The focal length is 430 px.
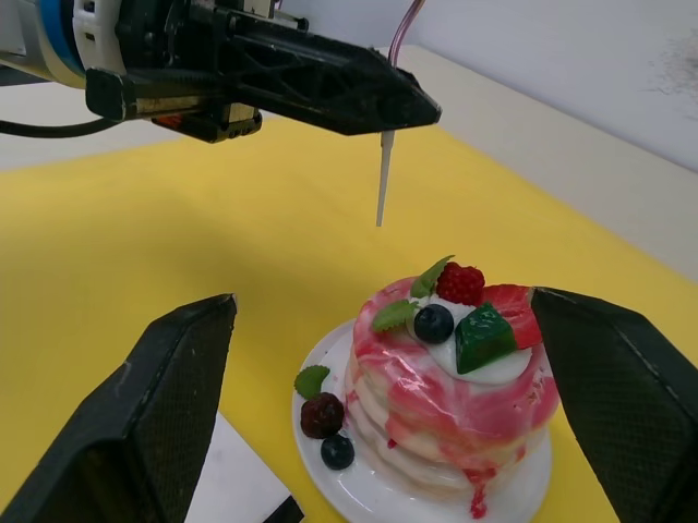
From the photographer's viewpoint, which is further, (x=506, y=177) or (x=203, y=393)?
(x=506, y=177)

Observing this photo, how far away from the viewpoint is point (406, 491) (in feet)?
0.554

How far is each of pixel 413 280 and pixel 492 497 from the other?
9.4 cm

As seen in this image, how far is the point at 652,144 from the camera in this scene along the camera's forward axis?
0.547 m

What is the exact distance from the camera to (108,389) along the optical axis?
62 mm

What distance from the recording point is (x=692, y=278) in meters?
0.352

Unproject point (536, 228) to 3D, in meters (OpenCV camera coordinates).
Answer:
(0.156, -0.026, 0.355)

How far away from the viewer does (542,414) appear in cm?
15.0

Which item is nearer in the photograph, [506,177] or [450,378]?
[450,378]

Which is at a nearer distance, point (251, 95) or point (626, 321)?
point (626, 321)

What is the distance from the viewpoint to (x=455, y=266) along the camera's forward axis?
0.550 ft

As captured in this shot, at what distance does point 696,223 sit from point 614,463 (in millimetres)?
468

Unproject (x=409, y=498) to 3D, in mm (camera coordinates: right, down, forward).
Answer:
(24, 96, 168)

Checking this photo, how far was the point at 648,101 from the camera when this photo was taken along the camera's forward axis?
53.8cm

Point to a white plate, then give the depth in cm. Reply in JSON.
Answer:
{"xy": [327, 479], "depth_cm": 17.5}

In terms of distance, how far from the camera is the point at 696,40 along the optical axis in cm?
48.6

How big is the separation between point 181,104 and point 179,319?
0.089 m

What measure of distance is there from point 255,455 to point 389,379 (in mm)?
74
